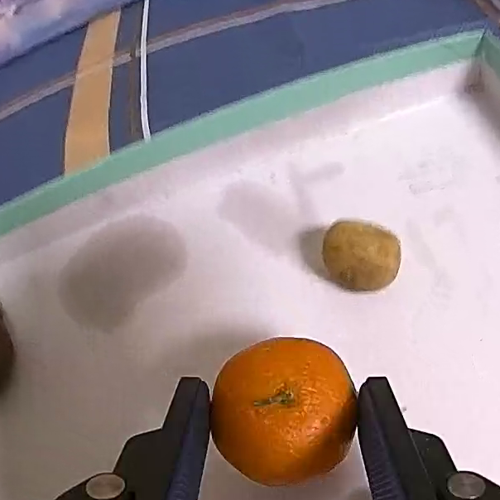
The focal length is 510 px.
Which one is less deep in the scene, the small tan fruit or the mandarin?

mandarin

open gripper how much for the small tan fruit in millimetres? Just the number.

27

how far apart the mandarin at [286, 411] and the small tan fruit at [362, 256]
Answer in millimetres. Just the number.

64

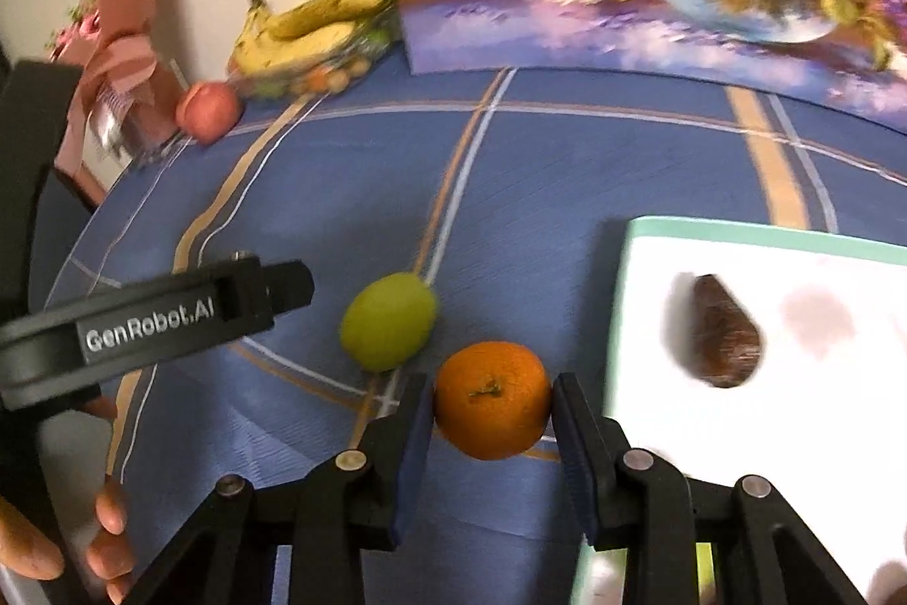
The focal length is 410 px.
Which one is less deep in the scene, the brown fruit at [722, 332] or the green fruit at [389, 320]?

brown fruit

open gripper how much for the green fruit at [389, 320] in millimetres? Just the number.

49

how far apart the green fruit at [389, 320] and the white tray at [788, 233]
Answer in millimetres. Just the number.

197

